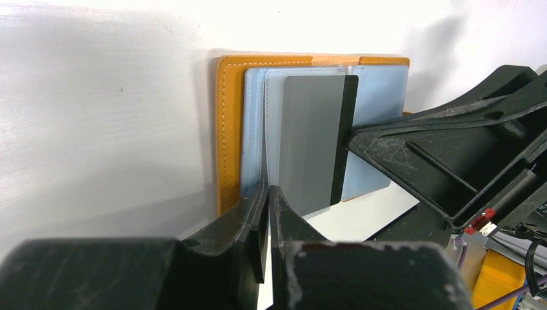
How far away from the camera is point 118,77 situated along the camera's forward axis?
10.0 centimetres

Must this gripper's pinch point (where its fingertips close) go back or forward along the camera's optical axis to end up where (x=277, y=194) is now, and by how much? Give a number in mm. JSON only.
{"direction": "back", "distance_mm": 28}

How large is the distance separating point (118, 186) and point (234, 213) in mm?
51

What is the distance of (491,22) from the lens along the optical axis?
0.291 metres

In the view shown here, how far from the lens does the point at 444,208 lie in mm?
171

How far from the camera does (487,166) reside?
0.161 metres

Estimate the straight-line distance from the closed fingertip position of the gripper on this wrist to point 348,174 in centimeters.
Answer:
7.0

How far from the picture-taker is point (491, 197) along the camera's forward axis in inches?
6.25

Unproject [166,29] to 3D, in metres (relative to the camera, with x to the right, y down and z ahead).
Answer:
(-0.042, -0.049, 0.105)

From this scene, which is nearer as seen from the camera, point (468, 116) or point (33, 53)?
point (33, 53)

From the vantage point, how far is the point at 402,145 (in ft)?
0.548

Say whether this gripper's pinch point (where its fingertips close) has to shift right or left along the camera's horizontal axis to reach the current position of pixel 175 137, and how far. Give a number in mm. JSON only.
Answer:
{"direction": "left", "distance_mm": 39}

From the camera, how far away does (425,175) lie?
169mm

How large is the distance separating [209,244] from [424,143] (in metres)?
0.144

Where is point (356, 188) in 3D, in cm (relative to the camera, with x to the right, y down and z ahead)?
(5.8, 2.2, 20.7)

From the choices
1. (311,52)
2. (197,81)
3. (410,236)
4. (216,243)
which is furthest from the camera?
(410,236)

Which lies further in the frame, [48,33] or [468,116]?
[468,116]

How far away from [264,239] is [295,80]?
0.079 meters

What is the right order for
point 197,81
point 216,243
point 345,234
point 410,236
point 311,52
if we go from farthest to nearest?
point 410,236 > point 345,234 > point 311,52 > point 197,81 > point 216,243

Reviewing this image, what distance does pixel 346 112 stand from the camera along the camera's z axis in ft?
0.567

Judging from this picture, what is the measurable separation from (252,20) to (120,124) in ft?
0.235

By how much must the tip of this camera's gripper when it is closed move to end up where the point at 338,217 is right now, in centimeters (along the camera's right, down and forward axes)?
(5.4, 3.1, 7.5)

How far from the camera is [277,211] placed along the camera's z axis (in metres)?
0.101

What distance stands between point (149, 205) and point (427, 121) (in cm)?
15.7

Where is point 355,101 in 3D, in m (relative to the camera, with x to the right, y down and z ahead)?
(0.049, -0.035, 0.175)

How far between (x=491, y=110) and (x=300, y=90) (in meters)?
0.110

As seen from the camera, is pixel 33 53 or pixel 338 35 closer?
pixel 33 53
